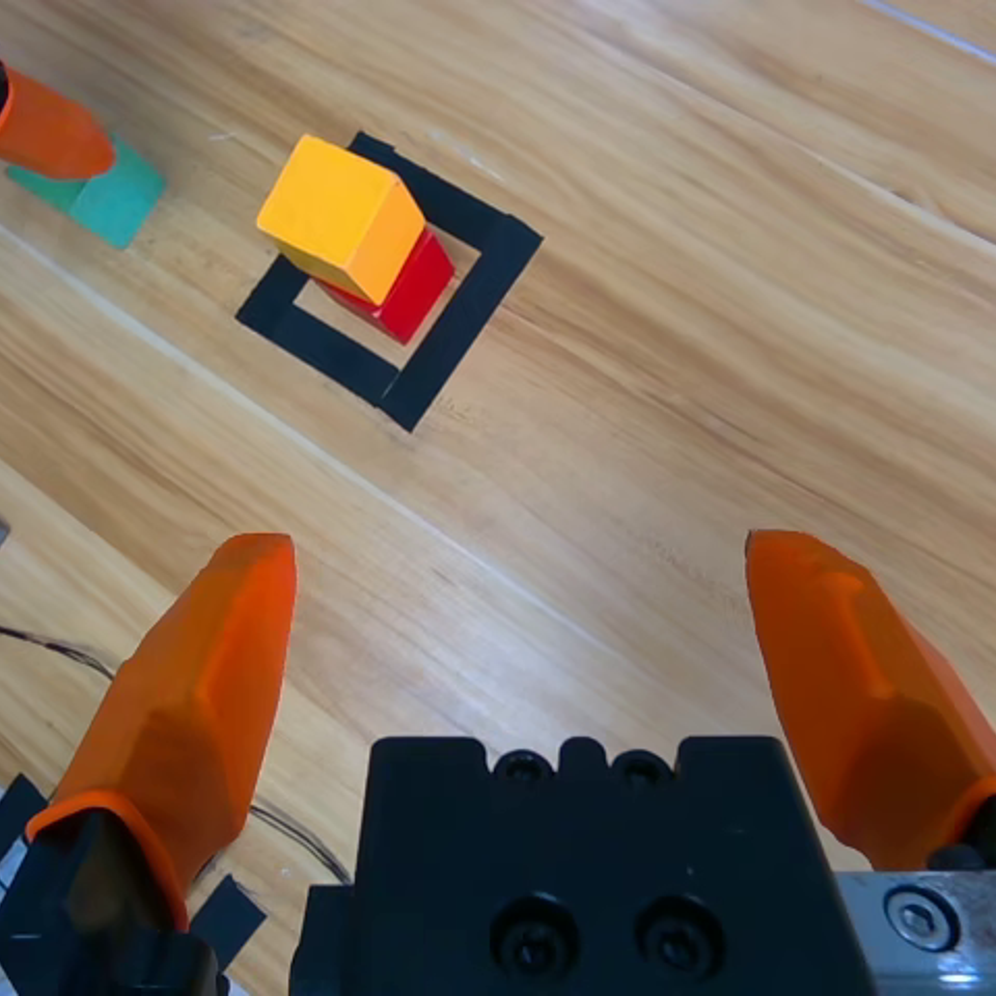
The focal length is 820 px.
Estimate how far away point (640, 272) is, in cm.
34.3
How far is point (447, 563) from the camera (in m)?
0.345
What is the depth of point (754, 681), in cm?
31.9
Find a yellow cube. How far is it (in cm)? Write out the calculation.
Pixel: (339, 212)
Edge pixels: (274, 184), (409, 252)
Size in the image = sqrt((409 - 274)^2 + (252 - 184)^2) = 151 px
Actual size ≈ 5.3 cm
Distance = focal length * actual size / size in the image = 820 * 5.3 / 151 = 28.8 cm
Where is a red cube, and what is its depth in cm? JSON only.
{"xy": [428, 270], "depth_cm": 33.2}
